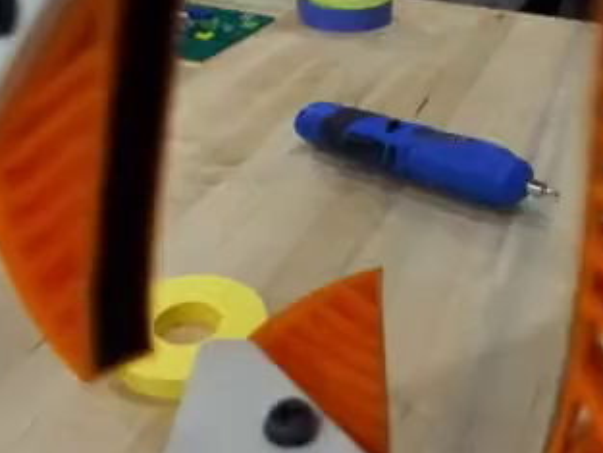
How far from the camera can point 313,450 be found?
0.374 feet

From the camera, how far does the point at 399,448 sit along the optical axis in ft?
1.138

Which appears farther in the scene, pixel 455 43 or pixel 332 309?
pixel 455 43

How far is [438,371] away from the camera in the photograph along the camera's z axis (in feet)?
1.278

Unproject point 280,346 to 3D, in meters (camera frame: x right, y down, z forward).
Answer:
(-0.004, 0.023, 0.135)

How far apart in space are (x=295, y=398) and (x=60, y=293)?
0.066 m

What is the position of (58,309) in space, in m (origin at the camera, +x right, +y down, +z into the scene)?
(-0.052, 0.018, 0.159)

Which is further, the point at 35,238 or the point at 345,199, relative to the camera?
the point at 345,199

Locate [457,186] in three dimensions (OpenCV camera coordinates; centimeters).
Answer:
(11.8, -3.1, 52.3)

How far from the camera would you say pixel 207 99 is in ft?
2.321

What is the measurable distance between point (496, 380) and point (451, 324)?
5.0 cm

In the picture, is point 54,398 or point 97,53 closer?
point 97,53

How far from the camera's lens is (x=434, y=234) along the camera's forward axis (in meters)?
0.502

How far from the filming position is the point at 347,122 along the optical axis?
0.580 m

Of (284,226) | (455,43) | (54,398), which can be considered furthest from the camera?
(455,43)

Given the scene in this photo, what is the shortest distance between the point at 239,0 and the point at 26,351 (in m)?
0.656

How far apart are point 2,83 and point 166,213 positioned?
407 mm

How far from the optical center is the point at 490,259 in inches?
18.70

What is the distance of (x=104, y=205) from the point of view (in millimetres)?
151

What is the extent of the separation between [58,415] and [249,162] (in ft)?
0.916

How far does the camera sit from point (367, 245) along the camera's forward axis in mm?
493

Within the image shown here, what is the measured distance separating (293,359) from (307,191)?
0.425m

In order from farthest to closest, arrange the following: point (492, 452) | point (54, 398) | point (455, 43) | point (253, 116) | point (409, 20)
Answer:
point (409, 20) → point (455, 43) → point (253, 116) → point (54, 398) → point (492, 452)
